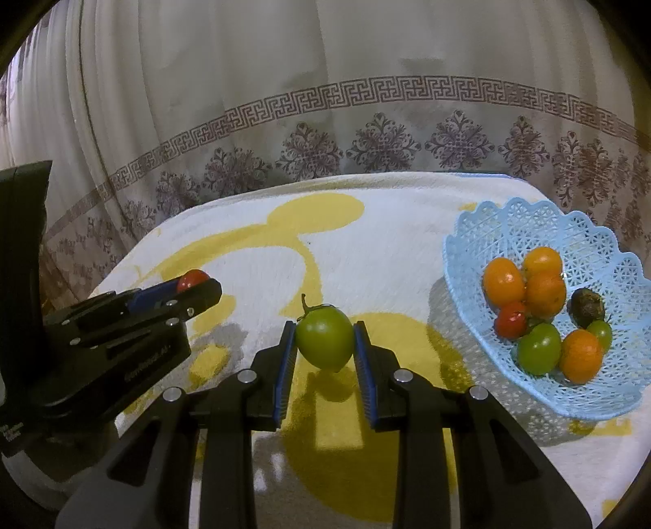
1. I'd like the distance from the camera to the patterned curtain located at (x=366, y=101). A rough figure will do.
Around 15 in.
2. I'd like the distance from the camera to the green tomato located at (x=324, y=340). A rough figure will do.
Around 4 in.
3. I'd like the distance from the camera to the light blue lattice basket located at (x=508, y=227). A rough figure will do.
Around 8 in.
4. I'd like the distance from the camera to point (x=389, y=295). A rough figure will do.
Around 8 in.
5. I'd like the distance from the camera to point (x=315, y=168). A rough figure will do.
Around 20 in.
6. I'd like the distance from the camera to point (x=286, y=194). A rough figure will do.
Around 17 in.
